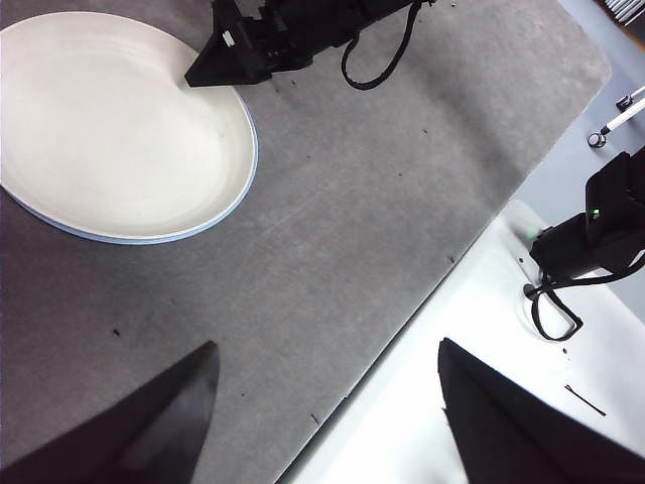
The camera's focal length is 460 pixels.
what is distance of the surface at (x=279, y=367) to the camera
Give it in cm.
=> 35.7 cm
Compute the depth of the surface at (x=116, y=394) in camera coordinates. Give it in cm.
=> 30.3 cm
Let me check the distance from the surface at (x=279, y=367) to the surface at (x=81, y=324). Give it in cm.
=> 14.3 cm
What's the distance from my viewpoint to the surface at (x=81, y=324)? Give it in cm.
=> 31.0 cm
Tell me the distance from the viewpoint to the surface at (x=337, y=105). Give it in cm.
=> 49.3 cm
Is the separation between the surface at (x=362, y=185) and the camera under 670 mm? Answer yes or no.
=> yes
